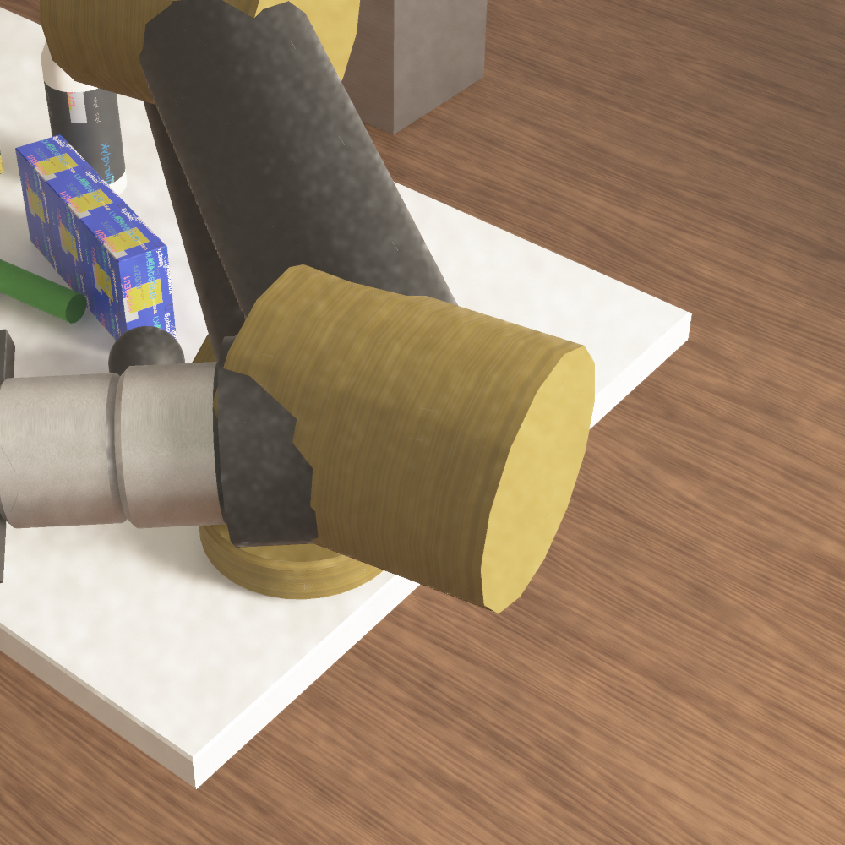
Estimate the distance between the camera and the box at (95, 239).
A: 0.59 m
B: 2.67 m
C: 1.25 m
C
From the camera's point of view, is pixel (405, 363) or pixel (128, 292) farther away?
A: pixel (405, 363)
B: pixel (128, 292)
B
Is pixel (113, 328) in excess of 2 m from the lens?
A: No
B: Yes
A
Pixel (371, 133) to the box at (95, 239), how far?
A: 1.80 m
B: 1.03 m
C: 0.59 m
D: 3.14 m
A
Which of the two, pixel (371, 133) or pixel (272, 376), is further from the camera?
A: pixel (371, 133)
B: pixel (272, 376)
A
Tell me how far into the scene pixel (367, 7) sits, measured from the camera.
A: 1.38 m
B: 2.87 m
B
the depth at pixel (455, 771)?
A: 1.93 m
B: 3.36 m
A
